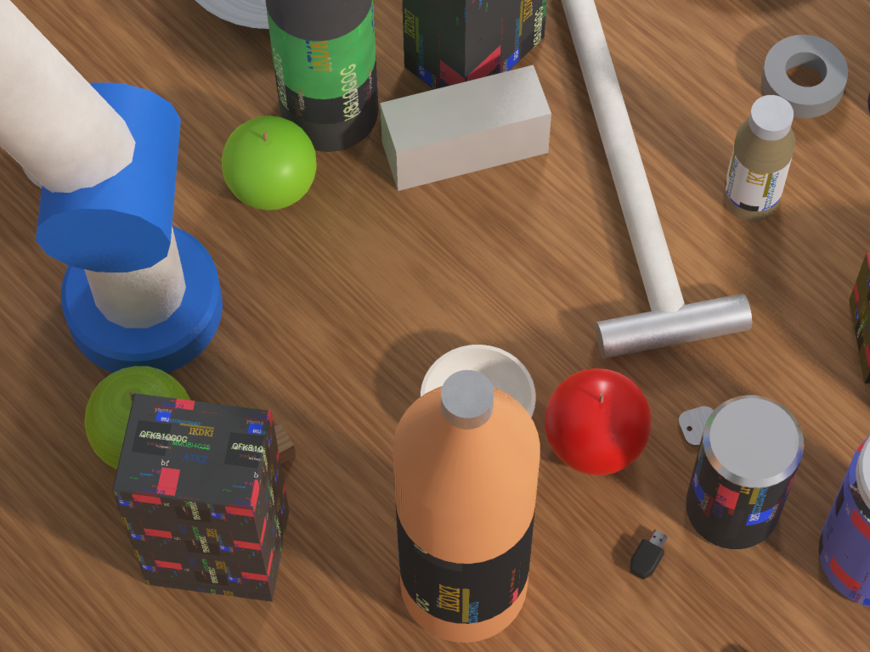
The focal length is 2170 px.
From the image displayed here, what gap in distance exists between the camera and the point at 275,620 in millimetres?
1489

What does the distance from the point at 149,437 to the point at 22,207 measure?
1.127ft

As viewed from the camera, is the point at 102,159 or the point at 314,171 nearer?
the point at 102,159

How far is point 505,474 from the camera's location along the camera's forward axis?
1264 millimetres

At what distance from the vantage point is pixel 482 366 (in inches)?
61.42

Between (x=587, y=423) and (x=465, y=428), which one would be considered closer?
(x=465, y=428)

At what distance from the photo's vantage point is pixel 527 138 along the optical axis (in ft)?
5.337

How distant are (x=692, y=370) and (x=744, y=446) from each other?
16.7 centimetres

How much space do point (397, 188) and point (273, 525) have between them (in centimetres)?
31.6

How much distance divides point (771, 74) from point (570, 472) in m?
0.361

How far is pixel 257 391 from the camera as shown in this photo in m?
1.566

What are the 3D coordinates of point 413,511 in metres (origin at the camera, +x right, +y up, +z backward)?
(-0.013, -0.111, -1.301)

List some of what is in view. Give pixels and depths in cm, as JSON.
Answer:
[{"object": "plug", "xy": [648, 555], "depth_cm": 149.5}, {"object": "box", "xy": [203, 496], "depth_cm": 134.4}]

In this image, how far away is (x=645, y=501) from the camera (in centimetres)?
152.7

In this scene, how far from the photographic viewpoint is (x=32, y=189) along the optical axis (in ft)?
5.389

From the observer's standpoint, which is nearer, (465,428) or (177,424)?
(465,428)

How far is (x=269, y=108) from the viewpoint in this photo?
1.674 m

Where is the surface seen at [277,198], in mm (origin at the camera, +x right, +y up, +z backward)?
(-116, 94, -1593)
